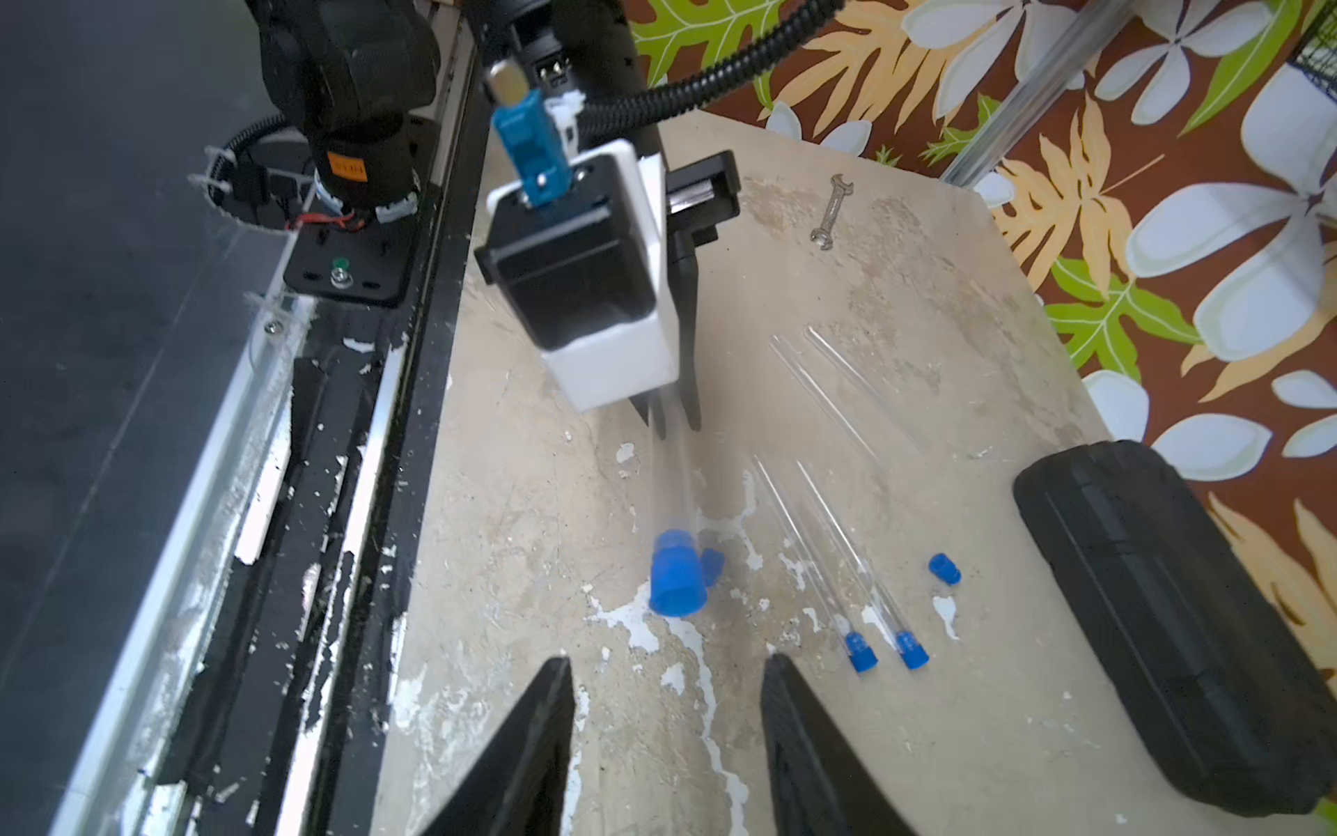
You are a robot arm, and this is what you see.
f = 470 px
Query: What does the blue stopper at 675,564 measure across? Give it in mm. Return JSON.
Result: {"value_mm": 16}
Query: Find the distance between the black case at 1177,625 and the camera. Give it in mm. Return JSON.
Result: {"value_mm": 340}
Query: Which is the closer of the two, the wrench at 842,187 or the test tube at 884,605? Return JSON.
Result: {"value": "test tube"}
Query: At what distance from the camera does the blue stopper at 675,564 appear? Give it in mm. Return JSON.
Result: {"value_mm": 137}
